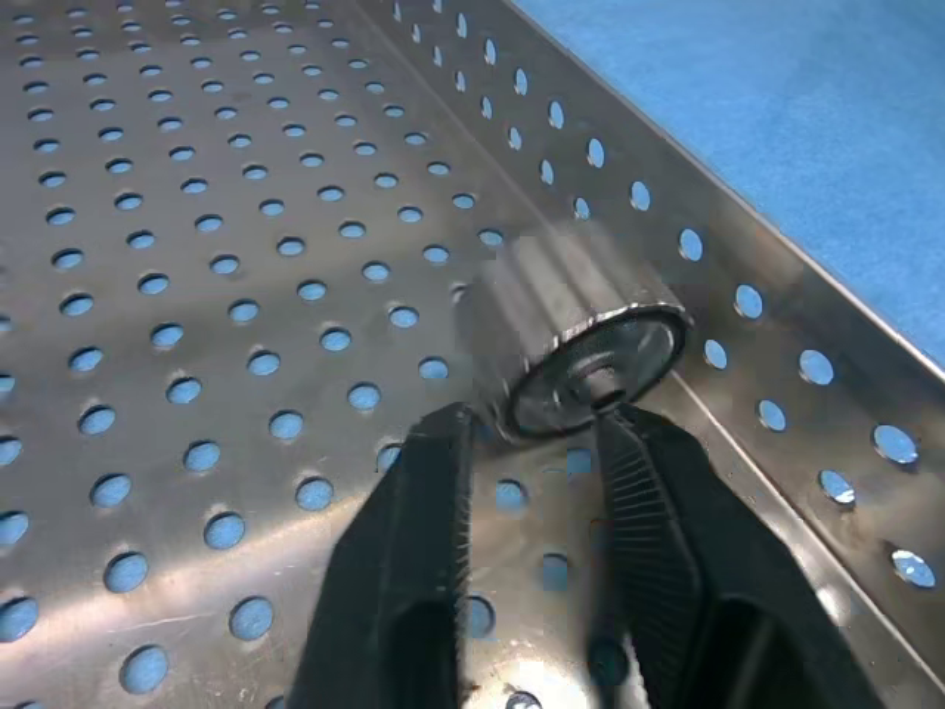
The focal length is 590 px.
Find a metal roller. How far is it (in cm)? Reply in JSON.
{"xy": [569, 325], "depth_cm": 8.7}
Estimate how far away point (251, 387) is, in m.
0.12
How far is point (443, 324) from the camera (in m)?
0.13
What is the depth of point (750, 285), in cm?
10.0
